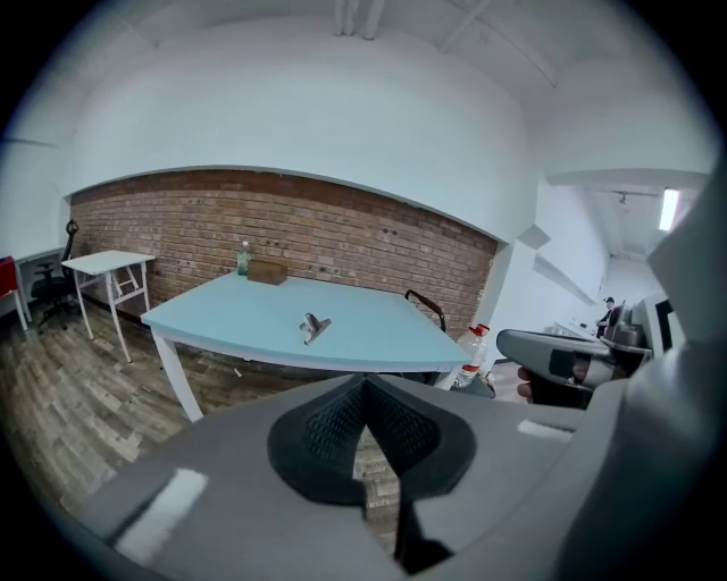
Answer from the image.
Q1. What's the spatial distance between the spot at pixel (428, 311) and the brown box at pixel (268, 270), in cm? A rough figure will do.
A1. Approximately 124 cm.

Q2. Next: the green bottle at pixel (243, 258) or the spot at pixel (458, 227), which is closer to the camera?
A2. The green bottle at pixel (243, 258), it seems.

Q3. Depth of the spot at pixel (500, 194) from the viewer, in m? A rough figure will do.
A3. 1.07 m or so.

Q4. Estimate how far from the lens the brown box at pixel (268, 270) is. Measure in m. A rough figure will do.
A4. The camera is 0.85 m from the brown box at pixel (268, 270).

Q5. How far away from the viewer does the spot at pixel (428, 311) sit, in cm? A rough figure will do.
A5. It's about 141 cm away.

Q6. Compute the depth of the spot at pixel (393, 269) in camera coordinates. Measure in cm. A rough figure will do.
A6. I'd estimate 125 cm.

